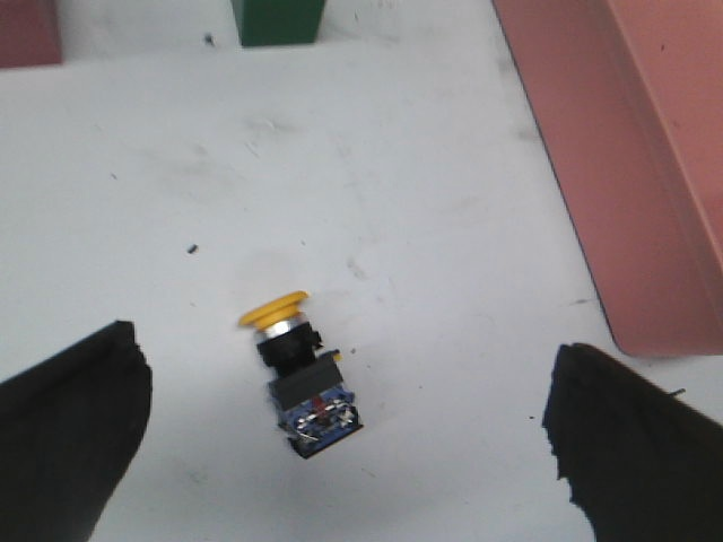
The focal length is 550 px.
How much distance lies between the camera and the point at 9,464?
63 mm

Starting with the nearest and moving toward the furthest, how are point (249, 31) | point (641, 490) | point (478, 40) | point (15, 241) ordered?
point (641, 490)
point (15, 241)
point (249, 31)
point (478, 40)

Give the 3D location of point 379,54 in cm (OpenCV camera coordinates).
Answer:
(1.1, -12.7, 37.0)

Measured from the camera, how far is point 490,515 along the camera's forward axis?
0.991ft

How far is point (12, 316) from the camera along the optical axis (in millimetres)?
275

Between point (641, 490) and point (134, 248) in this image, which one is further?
point (134, 248)

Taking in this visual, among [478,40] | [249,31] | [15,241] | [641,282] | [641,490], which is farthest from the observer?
[478,40]

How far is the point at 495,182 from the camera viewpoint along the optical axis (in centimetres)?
36.0

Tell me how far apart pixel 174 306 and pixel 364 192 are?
0.128 meters

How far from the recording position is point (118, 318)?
0.936 ft

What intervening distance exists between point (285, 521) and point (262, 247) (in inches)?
5.58

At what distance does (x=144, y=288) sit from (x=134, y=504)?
0.341 feet

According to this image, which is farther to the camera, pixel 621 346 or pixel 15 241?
pixel 621 346

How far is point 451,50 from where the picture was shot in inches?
15.11

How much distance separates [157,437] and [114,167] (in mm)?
146

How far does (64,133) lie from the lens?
0.306m

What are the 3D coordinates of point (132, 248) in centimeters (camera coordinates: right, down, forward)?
(-12.3, 0.2, 29.7)

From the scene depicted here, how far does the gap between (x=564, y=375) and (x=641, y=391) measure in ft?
0.054

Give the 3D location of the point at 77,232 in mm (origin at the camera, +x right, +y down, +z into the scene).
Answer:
(-150, -7, 293)

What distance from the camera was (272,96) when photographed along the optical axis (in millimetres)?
344

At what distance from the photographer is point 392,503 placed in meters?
0.292

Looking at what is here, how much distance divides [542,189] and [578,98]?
63 millimetres

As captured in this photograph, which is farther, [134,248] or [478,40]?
[478,40]
